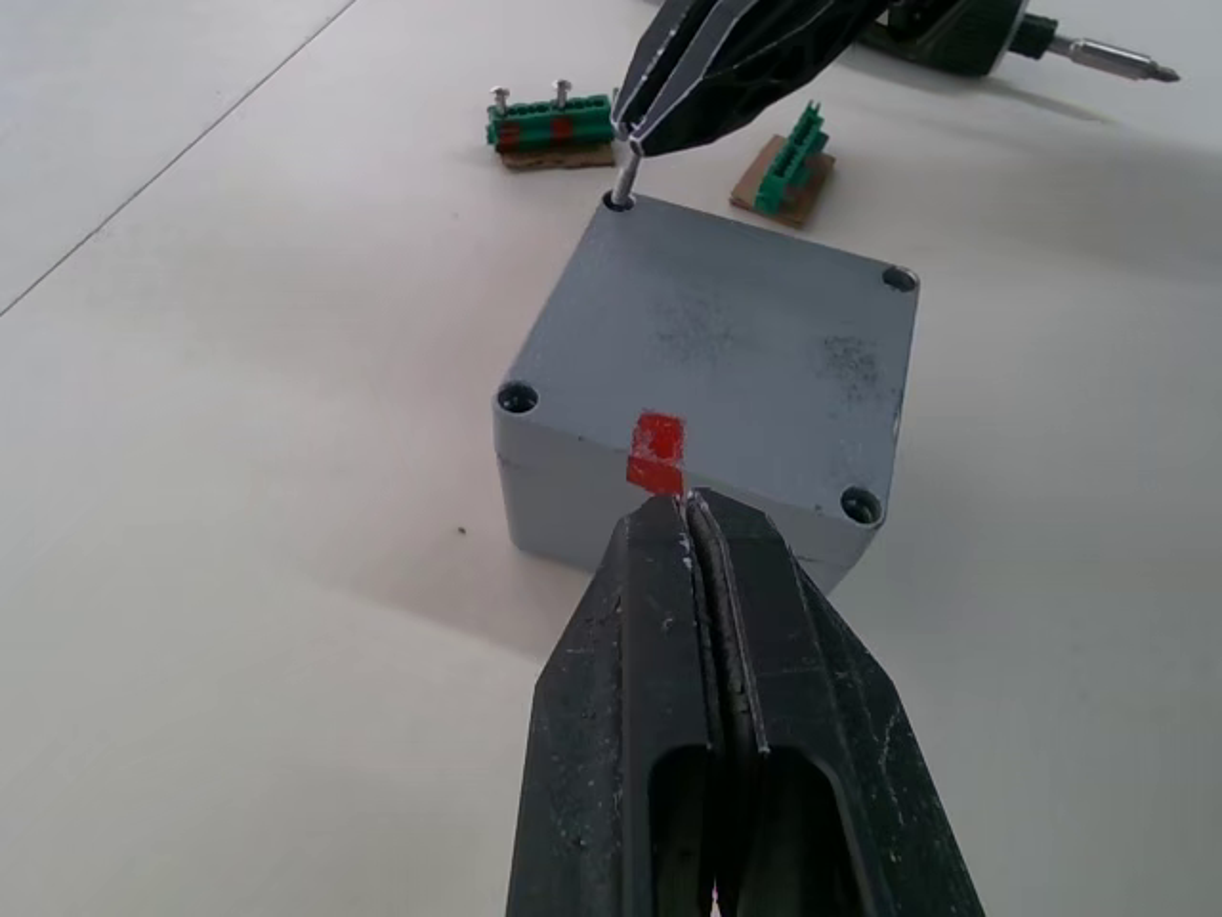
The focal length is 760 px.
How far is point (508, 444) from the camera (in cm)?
14.4
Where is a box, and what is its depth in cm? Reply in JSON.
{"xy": [571, 518], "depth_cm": 16.1}
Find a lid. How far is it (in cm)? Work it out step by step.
Pixel: (726, 344)
Edge pixels: (537, 323), (903, 381)
Size in the image = √((903 − 537)² + (381 − 323)²) = 371 px
Real size ≈ 7.3 cm
Distance = focal length × real size / size in the image = 760 × 7.3 / 371 = 15.0 cm
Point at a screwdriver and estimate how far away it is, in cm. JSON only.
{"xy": [991, 29], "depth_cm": 30.2}
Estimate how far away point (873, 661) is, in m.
0.065
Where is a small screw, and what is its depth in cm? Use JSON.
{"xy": [627, 174], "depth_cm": 16.8}
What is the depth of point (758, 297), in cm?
15.7
